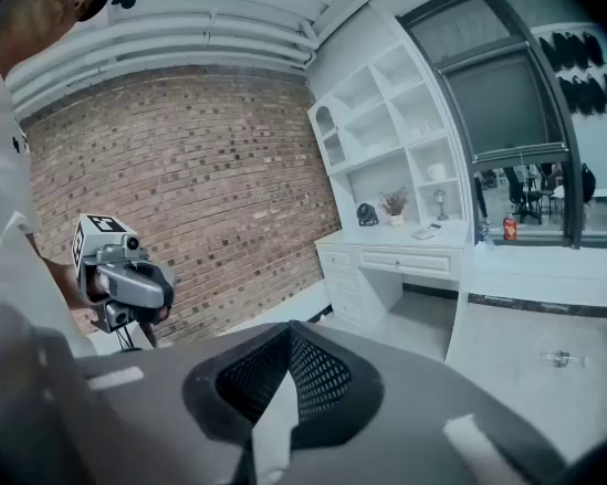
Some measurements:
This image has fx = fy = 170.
The surface at column 281, row 217 lies at a distance from the surface at column 349, row 224 of about 0.68 m.
The surface at column 212, row 154 has a depth from the camera of 1.01 m.
The real-world distance between the surface at column 326, row 319 and the surface at column 309, row 212 is approximately 1.02 m.
